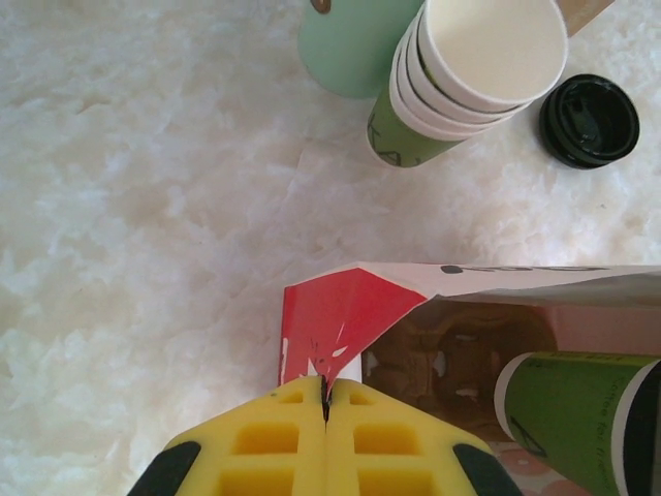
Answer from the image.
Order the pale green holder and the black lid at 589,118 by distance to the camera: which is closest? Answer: The pale green holder
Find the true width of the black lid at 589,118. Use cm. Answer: 9.2 cm
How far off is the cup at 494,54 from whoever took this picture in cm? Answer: 22.3 cm
